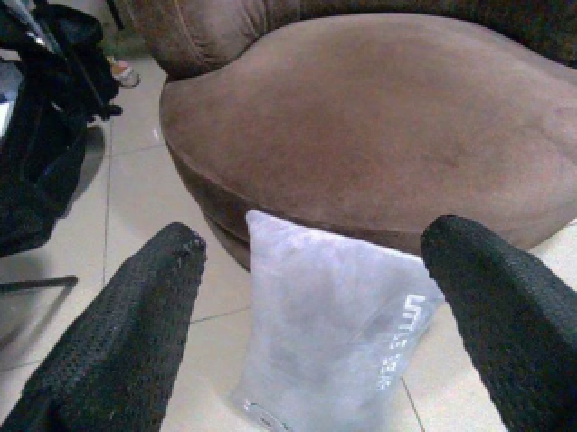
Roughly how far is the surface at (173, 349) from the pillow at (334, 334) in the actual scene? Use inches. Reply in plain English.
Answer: distance from the surface at (173, 349) to the pillow at (334, 334) is roughly 16.2 in
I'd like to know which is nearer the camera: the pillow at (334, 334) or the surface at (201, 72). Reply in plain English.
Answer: For the pillow at (334, 334) versus the surface at (201, 72), closer to the camera is the pillow at (334, 334).
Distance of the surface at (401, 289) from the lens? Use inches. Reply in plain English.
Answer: The surface at (401, 289) is at a depth of 17.7 in.
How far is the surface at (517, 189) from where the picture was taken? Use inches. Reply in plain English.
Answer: The depth of the surface at (517, 189) is 18.7 in.
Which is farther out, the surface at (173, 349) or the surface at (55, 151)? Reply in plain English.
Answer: Of the surface at (173, 349) and the surface at (55, 151), the one farther from the camera is the surface at (55, 151).
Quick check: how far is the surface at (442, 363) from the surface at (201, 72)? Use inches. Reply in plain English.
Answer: The estimated distance from the surface at (201, 72) to the surface at (442, 363) is 27.5 in.
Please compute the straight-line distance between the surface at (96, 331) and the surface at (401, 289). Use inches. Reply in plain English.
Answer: The Euclidean distance from the surface at (96, 331) to the surface at (401, 289) measures 16.9 in.
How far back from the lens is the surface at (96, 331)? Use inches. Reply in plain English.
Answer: Relative to the camera, the surface at (96, 331) sits at a depth of 2.4 in.
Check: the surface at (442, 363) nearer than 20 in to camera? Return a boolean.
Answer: false
